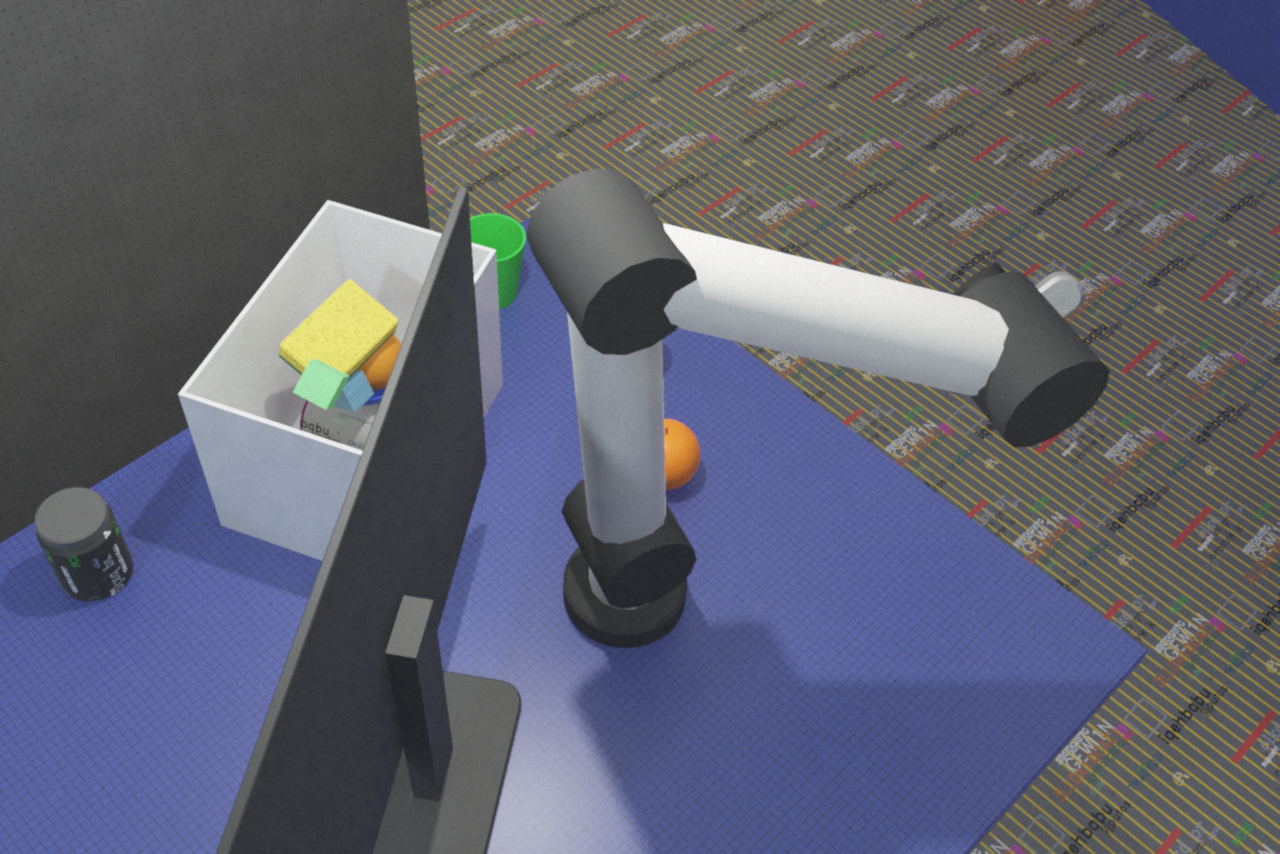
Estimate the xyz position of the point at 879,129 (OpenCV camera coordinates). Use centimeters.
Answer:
(58.6, -72.8, 344.8)

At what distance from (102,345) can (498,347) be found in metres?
0.589

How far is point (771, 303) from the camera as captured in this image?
1.081m

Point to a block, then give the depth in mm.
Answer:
[321, 384], 1406 mm

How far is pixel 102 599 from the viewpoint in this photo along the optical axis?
4.781ft

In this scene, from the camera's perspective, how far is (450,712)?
4.557ft

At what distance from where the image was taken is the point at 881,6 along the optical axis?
12.383 ft

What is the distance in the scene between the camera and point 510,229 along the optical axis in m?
1.723

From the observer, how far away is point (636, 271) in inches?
40.57

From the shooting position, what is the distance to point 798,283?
1.086 metres

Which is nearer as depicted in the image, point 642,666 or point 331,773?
point 331,773

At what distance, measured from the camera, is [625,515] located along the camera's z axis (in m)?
1.309

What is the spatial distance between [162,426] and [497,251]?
611 millimetres

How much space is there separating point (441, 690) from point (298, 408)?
0.492m

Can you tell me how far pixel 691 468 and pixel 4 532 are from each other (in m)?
0.994

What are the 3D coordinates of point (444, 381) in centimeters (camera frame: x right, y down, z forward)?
(-16.6, -3.9, 119.7)

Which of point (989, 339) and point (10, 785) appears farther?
point (10, 785)

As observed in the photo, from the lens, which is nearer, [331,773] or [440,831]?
[331,773]
